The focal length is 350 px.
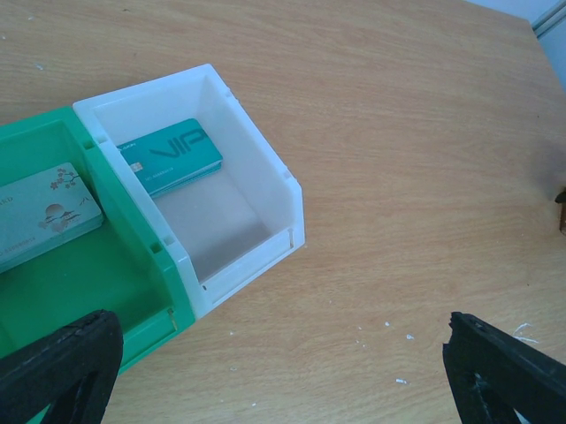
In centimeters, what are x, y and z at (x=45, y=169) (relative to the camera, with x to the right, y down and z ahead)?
(-18.9, -3.3, 27.6)

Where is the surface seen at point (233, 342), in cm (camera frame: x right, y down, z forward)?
(-4.1, 11.6, 30.1)

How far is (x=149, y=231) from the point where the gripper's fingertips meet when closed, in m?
0.165

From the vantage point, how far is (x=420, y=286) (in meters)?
0.394

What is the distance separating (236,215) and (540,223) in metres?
0.465

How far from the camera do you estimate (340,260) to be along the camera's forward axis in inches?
14.54

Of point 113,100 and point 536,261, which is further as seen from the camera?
point 536,261

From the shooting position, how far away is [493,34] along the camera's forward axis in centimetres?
69.7

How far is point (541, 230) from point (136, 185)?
55.8cm

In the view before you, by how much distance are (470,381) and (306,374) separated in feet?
0.845

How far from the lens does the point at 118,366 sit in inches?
3.71

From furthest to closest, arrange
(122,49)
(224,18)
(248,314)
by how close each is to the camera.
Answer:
(224,18) → (122,49) → (248,314)

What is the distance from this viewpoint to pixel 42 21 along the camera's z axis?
35.0cm

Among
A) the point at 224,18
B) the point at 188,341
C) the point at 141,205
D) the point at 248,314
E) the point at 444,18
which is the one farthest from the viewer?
the point at 444,18

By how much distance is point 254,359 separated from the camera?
0.302 metres

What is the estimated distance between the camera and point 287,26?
18.94 inches

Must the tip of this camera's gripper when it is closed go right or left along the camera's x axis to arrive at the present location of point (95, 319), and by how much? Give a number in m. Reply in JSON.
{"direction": "left", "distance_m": 0.046}

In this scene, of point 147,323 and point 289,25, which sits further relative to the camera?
point 289,25

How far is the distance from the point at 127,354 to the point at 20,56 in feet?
0.983

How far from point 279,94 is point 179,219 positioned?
207 millimetres

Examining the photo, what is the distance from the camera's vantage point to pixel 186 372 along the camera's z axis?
0.280m

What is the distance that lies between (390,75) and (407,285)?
1.050ft

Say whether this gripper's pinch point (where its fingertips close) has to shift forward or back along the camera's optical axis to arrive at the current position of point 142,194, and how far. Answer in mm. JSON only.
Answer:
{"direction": "forward", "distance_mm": 145}

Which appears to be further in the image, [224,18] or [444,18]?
[444,18]

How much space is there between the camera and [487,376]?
7.4 cm

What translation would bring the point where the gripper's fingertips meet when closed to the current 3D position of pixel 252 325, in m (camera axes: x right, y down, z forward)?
(-0.026, 0.071, 0.217)

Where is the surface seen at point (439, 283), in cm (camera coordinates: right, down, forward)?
(18.8, 8.7, 40.6)
